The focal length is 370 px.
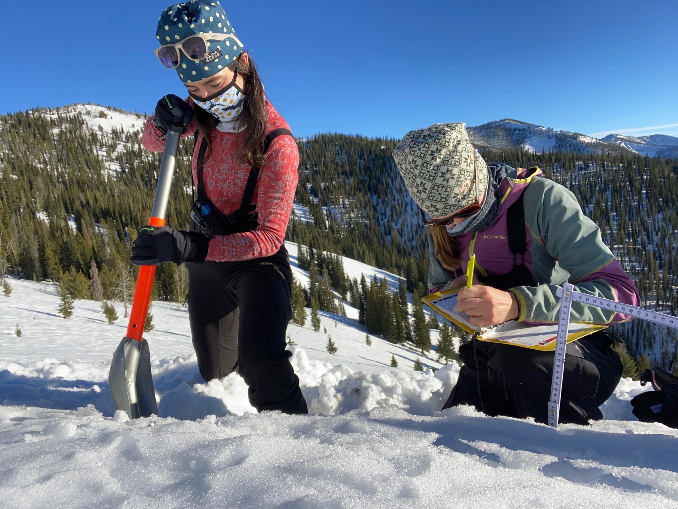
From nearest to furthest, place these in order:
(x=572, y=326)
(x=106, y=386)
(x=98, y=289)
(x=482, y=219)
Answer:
(x=572, y=326) → (x=482, y=219) → (x=106, y=386) → (x=98, y=289)

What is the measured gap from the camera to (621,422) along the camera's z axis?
2211 mm

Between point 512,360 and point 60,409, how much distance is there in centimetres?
315

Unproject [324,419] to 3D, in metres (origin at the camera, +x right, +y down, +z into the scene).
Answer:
(-0.08, 0.88, 2.01)

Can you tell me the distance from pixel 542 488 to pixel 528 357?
133 centimetres

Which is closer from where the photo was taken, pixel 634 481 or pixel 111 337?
pixel 634 481

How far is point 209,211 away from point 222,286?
0.65 metres

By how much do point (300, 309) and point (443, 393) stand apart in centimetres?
3572

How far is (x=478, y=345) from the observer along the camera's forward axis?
3010 millimetres

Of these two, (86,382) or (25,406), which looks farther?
(86,382)

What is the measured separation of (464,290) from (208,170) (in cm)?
230

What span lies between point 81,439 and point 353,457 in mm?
1114

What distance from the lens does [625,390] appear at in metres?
3.91

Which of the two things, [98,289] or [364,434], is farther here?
[98,289]

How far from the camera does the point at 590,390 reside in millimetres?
2359

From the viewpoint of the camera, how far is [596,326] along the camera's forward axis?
2.06 meters

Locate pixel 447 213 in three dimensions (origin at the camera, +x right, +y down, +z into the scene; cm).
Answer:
(68, -26, 234)

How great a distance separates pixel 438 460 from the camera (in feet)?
4.49

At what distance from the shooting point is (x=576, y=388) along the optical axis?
233 centimetres

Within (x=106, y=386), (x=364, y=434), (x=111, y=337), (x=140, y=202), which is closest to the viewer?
(x=364, y=434)

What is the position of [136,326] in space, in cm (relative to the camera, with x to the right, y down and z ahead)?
(-150, 53, 276)

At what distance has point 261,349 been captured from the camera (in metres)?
2.68

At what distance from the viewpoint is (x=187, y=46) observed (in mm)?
2688
